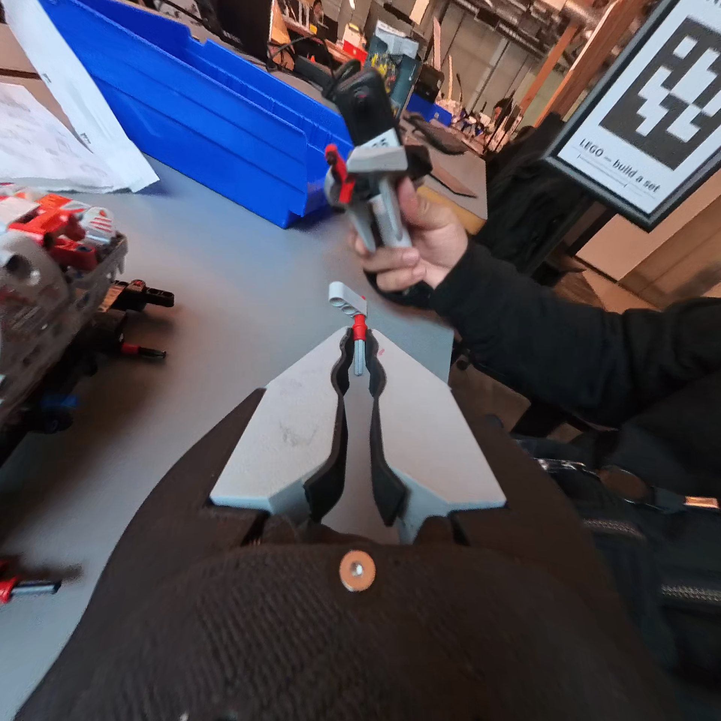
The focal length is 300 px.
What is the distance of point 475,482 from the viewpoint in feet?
0.22

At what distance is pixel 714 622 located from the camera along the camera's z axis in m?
0.16

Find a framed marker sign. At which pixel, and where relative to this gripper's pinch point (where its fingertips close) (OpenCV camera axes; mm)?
(643, 102), offset (480, -422, 360)

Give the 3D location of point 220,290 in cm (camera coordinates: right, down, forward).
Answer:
(-11.4, -5.7, 24.7)

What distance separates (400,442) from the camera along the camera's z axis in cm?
7.8

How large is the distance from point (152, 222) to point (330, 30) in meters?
5.30

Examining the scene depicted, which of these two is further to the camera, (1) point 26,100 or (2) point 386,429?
(1) point 26,100

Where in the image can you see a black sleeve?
[565, 331]

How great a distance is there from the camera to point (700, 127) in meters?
0.49

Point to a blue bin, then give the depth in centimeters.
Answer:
(195, 109), 29.6 centimeters

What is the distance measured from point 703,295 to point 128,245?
6508mm

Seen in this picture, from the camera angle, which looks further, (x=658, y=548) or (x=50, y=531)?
(x=658, y=548)

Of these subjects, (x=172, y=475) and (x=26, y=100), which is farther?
(x=26, y=100)

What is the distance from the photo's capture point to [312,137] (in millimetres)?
457

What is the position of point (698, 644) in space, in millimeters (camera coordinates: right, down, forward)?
(179, 150, 160)

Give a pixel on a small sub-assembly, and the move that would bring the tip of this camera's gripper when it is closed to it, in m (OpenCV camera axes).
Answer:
(352, 311), offset (-0.003, -0.007, -0.015)

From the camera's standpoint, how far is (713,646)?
15.8 cm

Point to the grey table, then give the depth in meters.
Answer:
[234,272], 0.269 meters

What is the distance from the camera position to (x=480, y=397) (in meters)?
1.50

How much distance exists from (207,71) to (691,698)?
30.40 inches

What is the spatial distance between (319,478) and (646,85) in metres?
0.81

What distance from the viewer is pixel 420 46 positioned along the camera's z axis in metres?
0.66
